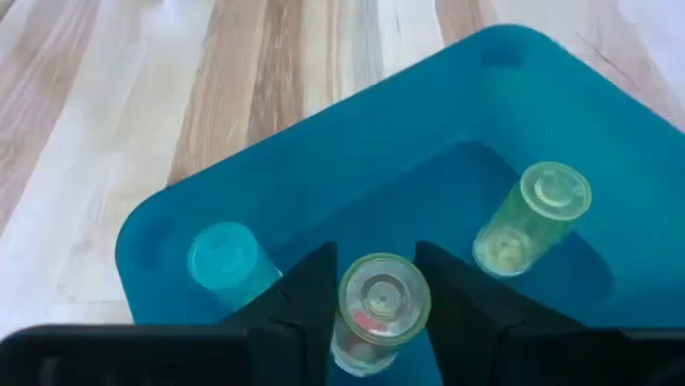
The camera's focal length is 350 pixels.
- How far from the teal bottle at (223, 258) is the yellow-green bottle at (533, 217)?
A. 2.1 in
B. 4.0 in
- B. 4.0 in
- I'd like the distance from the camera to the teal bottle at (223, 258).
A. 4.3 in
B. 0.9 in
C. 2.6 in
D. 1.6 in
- A. 4.3 in
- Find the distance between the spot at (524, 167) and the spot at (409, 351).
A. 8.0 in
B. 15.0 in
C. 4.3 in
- C. 4.3 in
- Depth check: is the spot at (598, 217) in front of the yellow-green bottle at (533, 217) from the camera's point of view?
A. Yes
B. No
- B. No
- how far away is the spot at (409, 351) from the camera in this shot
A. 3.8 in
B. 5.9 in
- B. 5.9 in
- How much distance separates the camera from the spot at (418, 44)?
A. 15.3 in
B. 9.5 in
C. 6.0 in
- B. 9.5 in
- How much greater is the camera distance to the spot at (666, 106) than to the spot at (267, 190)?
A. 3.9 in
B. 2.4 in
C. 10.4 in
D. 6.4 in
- B. 2.4 in
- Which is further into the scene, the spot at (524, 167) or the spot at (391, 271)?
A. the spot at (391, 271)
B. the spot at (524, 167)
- B. the spot at (524, 167)
